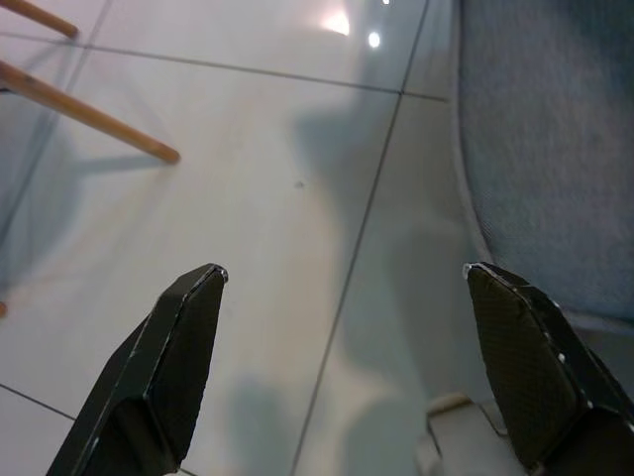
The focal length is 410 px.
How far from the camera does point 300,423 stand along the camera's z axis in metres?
0.518

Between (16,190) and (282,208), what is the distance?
56.7 centimetres

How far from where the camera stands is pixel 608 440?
0.221 ft

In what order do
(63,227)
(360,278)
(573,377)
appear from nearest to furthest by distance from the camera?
(573,377) → (360,278) → (63,227)

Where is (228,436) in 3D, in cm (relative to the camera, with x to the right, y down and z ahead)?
(-12.0, 26.3, 53.0)

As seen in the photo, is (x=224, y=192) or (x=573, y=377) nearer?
(x=573, y=377)

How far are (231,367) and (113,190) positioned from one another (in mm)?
407

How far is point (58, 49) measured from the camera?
2.756 ft

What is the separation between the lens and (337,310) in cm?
55.6

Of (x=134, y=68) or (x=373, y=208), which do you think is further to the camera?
(x=134, y=68)

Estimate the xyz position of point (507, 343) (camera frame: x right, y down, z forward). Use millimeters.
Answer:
(42, 24, 90)

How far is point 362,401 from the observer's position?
0.510 metres

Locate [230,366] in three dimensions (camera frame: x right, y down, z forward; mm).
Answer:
(-123, 179, 556)

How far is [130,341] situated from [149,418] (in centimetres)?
1.6

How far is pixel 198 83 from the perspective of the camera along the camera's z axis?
74.5 centimetres

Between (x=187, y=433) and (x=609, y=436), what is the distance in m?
0.078

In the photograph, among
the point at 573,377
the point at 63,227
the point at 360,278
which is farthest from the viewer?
the point at 63,227

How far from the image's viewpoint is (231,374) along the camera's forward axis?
0.552 m

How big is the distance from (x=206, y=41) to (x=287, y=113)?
0.248 m

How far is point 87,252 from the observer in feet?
2.392

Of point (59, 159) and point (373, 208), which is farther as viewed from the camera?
point (59, 159)

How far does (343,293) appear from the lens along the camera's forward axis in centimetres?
56.0

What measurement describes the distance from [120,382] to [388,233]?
0.519m
